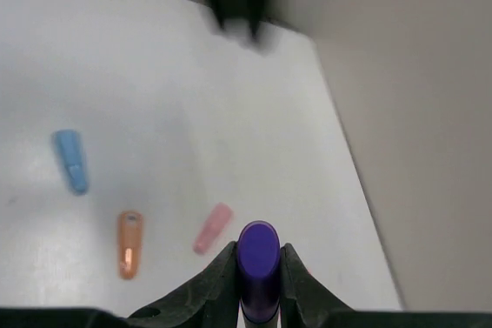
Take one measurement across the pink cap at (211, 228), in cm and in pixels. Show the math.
Actual span ≈ 8.5 cm
Edge pixels: (196, 252), (227, 206)
Apparent span = √((227 - 196)² + (252 - 206)²) = 55 px
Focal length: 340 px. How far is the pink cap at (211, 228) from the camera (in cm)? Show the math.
Distance = focal length × actual span / apparent span = 340 × 8.5 / 55 = 52.5 cm
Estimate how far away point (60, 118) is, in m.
0.45
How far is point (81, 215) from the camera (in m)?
0.42
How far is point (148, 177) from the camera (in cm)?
48.9
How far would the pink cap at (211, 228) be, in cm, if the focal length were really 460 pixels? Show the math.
Distance = focal length × actual span / apparent span = 460 × 8.5 / 55 = 71.1 cm
